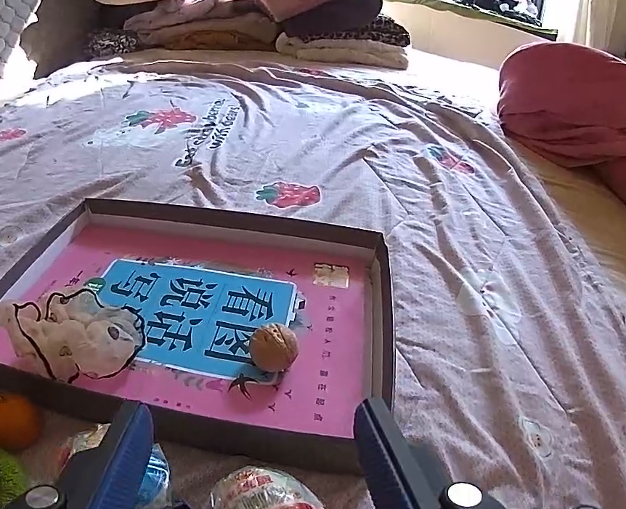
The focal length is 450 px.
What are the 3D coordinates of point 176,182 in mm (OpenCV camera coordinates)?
(-161, -88, 511)

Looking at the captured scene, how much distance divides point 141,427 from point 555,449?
28.4cm

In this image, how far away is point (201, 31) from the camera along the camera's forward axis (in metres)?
1.20

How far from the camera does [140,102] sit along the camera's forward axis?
0.72 meters

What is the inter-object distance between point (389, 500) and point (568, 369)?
0.31 metres

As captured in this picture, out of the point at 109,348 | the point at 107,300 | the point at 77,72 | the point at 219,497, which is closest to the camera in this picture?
the point at 219,497

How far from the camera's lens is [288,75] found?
0.90 m

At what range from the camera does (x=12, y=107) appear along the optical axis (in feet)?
2.30

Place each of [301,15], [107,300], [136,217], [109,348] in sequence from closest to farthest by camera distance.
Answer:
[109,348]
[107,300]
[136,217]
[301,15]

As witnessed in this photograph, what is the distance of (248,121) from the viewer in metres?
0.67

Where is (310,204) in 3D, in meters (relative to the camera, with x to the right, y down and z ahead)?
(-0.002, -0.056, 0.502)

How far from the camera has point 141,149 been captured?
57.1 cm

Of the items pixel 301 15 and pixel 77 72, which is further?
pixel 301 15

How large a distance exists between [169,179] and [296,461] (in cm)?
38.5

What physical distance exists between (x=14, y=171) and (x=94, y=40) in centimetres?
92.0

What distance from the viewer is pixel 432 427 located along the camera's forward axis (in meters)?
0.27

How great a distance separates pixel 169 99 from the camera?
73.9 centimetres

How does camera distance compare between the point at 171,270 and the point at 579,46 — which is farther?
the point at 579,46

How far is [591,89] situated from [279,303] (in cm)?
73.8

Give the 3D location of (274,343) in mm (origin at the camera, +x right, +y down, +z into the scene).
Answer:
(-25, 57, 282)

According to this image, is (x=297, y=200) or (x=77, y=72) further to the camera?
(x=77, y=72)

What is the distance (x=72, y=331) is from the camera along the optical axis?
22.7cm

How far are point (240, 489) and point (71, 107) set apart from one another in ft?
2.49
